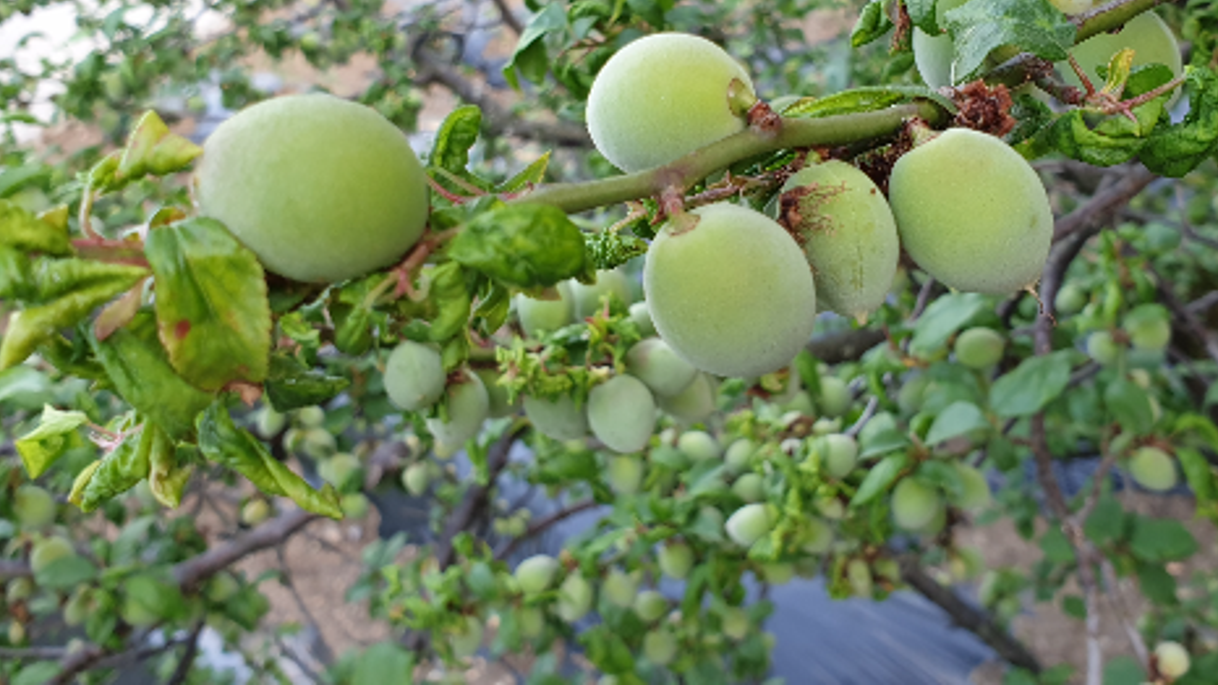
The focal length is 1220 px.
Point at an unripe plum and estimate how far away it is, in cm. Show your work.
Pixel: (314, 186)
Edge pixels: (202, 158), (427, 218)
Apparent size = sqrt((427 - 202)**2 + (218 - 158)**2) = 233 px
Real size ~ 3.7 cm
Distance = focal length * real size / apparent size = 1220 * 3.7 / 233 = 19.4 cm
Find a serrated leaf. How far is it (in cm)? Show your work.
Pixel: (210, 304)
Edge pixels: (184, 220), (233, 380)
Apparent size = sqrt((233 - 184)**2 + (380 - 220)**2) = 167 px
Real size ~ 2.5 cm
Distance = focal length * real size / apparent size = 1220 * 2.5 / 167 = 18.3 cm
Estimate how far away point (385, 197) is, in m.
0.20
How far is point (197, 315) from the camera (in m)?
0.18
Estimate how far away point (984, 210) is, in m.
0.24
